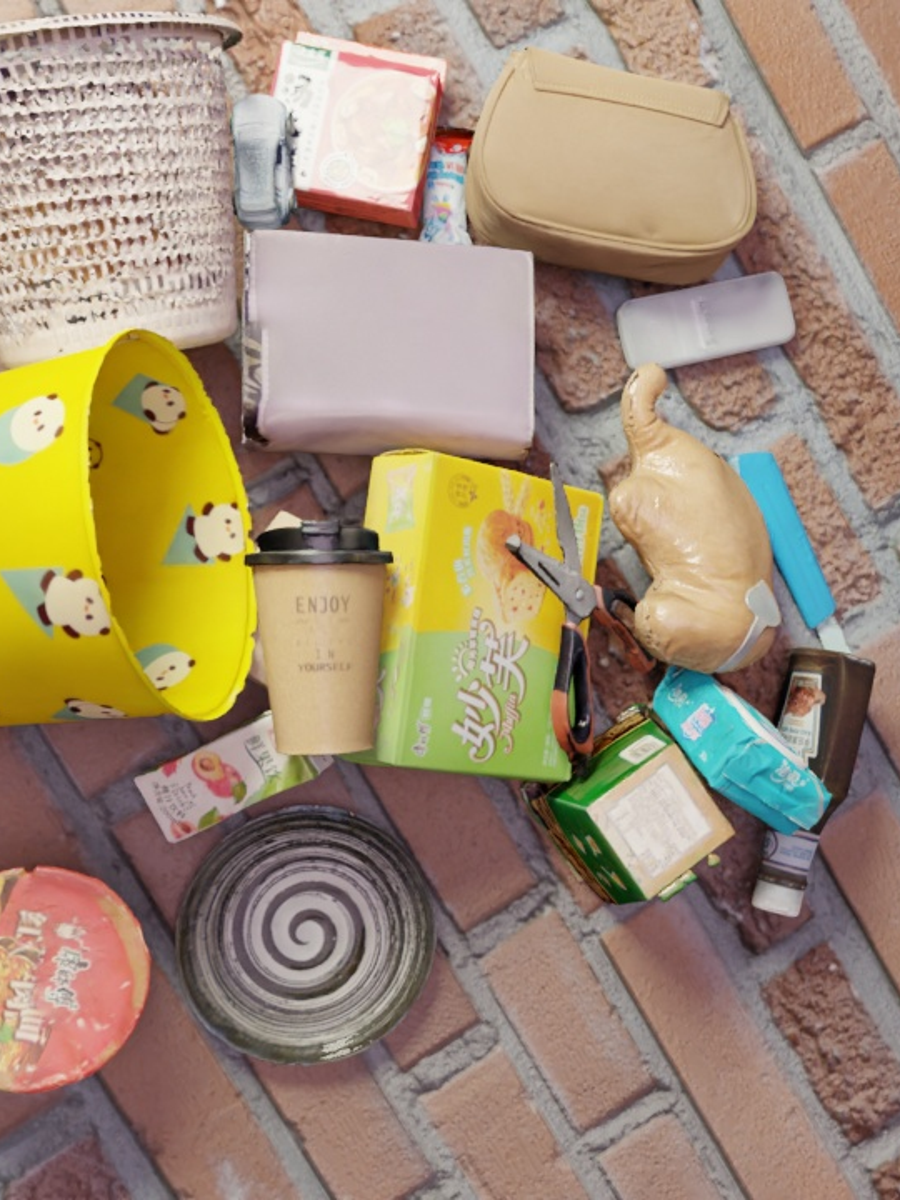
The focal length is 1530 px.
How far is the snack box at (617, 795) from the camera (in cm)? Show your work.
Edges: (588, 755), (687, 885)
Real size: about 11.6 cm
Apparent size = sqrt((687 - 588)^2 + (885 - 755)^2) = 163 px
Depth = focal length * real size / apparent size = 1530 * 11.6 / 163 = 108.9 cm
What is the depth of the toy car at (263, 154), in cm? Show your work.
Edges: (263, 94), (263, 229)
Real size: about 9.1 cm
Apparent size = 229 - 94 = 135 px
Depth = focal length * real size / apparent size = 1530 * 9.1 / 135 = 103.1 cm
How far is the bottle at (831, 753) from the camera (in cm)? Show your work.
Edges: (836, 649), (784, 918)
Real size: about 20.1 cm
Apparent size = sqrt((836 - 784)^2 + (918 - 649)^2) = 274 px
Depth = focal length * real size / apparent size = 1530 * 20.1 / 274 = 112.2 cm
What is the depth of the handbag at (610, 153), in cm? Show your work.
Edges: (473, 140), (758, 205)
Real size: about 20.9 cm
Apparent size = sqrt((758 - 473)^2 + (205 - 140)^2) = 292 px
Depth = focal length * real size / apparent size = 1530 * 20.9 / 292 = 109.5 cm
